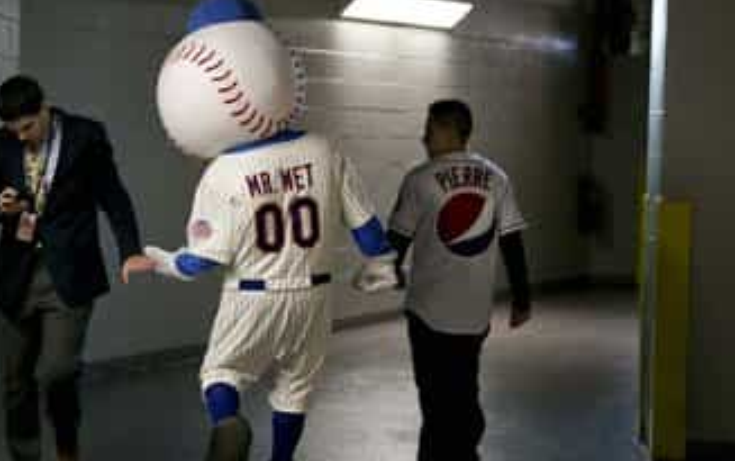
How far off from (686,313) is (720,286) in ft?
0.59

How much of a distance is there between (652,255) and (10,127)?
8.86 ft

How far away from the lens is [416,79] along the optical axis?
38.7ft

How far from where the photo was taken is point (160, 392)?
27.5 feet

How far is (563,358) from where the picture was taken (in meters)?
10.1

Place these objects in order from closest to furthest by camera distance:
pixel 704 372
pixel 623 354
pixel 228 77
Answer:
1. pixel 228 77
2. pixel 704 372
3. pixel 623 354

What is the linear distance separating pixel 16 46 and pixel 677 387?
3.55 meters

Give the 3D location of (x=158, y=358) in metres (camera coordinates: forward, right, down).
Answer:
(9.26, -1.15, 0.70)

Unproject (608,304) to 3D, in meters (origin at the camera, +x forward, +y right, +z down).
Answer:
(13.32, 1.85, 0.57)

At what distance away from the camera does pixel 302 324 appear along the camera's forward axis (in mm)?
5550

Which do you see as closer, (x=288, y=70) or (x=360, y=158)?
(x=288, y=70)

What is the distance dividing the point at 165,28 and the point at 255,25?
3830 mm

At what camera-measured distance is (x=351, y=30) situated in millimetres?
10856

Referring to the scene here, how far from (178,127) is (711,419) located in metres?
2.74

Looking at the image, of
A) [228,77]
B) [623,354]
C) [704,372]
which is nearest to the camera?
[228,77]

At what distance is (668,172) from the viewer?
22.8ft

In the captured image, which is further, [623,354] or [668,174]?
[623,354]

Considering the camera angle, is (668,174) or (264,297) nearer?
(264,297)

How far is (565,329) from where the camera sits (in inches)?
455

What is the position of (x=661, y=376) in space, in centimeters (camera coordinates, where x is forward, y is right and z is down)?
(686, 116, 58)

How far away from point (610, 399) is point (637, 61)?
6.90 metres

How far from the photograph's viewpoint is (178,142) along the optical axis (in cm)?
547

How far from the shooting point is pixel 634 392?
8.90 m
